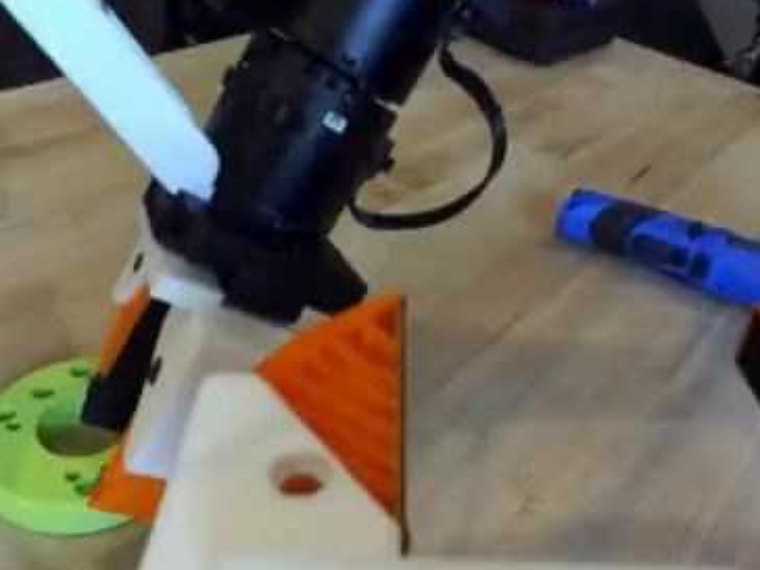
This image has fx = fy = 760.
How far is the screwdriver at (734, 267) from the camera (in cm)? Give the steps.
True size ≈ 4.1 cm
Endpoints: (724, 299), (743, 239)
Size in the image = √((743 - 724)² + (299 - 239)²) = 63 px
Depth = focal length × true size / size in the image = 760 × 4.1 / 63 = 49.5 cm
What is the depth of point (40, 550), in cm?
31.2
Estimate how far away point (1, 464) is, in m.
0.320
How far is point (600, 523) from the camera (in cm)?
36.2
